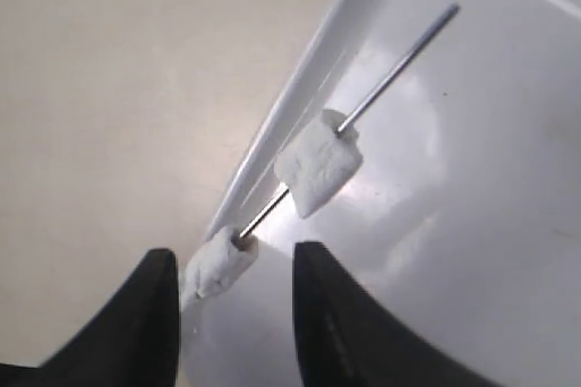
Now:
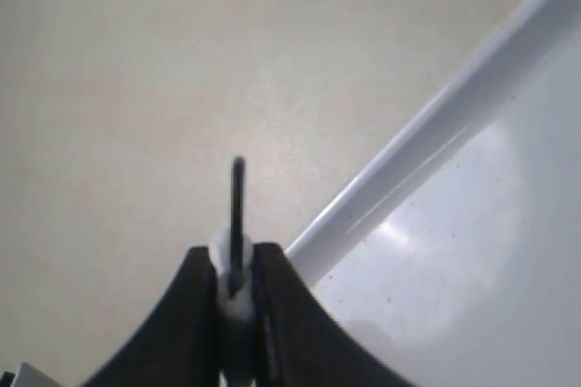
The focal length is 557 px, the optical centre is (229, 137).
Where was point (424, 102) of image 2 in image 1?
[294, 71]
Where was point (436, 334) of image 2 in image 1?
hidden
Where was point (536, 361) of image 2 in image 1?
[414, 273]
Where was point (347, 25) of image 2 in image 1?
[223, 14]
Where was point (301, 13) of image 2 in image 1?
[185, 10]
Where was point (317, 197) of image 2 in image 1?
[228, 173]
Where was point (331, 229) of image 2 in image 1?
[242, 199]
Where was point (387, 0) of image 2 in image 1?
out of view
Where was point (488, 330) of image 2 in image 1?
[375, 256]
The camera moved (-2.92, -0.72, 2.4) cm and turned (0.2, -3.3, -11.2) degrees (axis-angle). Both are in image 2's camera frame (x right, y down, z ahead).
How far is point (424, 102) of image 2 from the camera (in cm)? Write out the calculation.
Same point in image 1: (294, 71)
Lens distortion: small
Corrected for the turn = (294, 71) rotated by (-0.2, 3.3, 11.2) degrees = (338, 90)
Parallax in x = 338 - 424 = -86 px
Pixels from centre = 338 - 229 = 109 px
Depth = (focal length · move right - pixels from centre · move ahead) / parallax = (557 · (-2.92) - 109 · 2.4) / (-86) = (-1626.44 - 261.6) / (-86) = -1888.04 / (-86) = 22.0 cm
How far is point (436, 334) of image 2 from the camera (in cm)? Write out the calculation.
Same point in image 1: hidden, so can't triangulate
Estimated depth ≈ 20.7 cm
